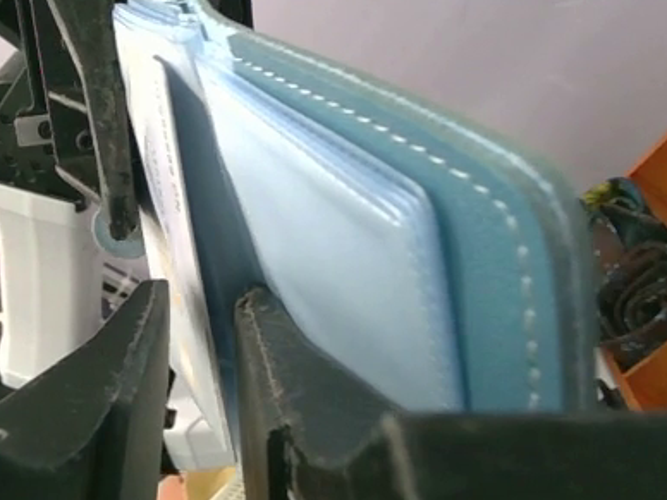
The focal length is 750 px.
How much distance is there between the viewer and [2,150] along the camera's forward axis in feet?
1.059

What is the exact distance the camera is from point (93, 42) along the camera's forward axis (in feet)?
0.578

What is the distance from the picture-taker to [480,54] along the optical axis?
672mm

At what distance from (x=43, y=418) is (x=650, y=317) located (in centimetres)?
51.8

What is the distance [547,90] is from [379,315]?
2.062 feet

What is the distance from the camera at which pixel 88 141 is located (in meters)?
0.210

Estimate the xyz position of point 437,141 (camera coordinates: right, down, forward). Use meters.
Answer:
(0.013, -0.014, 0.101)

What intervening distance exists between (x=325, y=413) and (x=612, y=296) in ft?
1.726

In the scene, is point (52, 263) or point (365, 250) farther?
point (52, 263)

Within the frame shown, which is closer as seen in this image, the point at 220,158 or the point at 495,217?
the point at 495,217

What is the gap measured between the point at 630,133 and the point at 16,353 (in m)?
0.569

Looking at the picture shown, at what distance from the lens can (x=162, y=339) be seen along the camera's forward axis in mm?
118

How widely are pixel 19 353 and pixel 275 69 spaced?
36.9cm

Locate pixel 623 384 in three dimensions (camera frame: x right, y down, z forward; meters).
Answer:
(0.187, 0.087, 0.530)

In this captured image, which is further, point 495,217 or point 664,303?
point 664,303

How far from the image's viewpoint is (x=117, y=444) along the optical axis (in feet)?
0.232

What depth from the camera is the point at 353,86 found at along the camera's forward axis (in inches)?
4.47

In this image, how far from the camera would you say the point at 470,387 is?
4.12 inches

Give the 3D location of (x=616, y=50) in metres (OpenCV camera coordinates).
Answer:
(0.240, -0.173, 0.676)

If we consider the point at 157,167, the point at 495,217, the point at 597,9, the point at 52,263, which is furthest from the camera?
the point at 597,9

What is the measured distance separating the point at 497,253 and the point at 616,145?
0.682 meters

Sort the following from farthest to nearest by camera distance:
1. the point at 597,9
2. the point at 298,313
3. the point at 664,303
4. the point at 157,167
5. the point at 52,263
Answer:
the point at 597,9 → the point at 664,303 → the point at 52,263 → the point at 157,167 → the point at 298,313

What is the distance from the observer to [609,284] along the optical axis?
574mm
